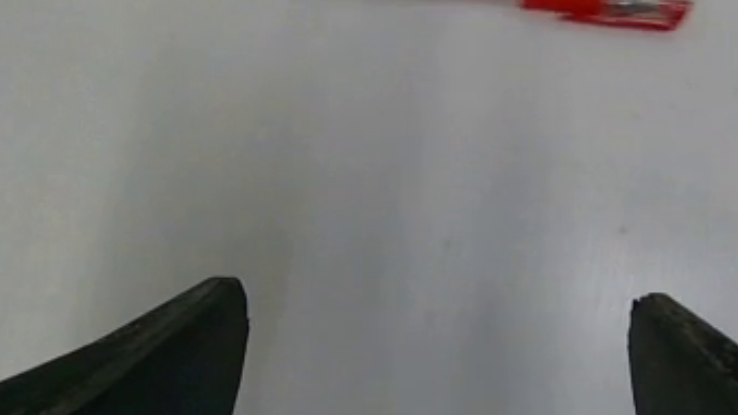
Operator: Quick sanity check: is the red pen at (581, 3) closer than 100 millimeters to the end effector tips? (Y/N)
Robot: N
